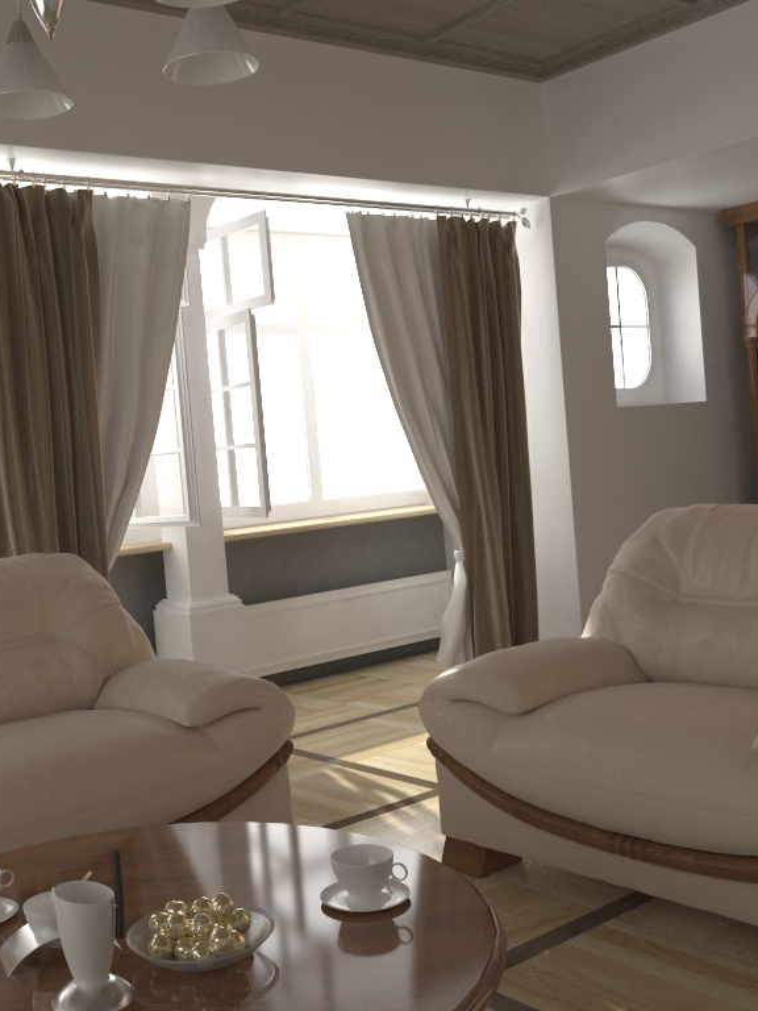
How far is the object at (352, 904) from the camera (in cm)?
194.1
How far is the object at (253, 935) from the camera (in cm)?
177.9
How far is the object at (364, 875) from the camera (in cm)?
193.5
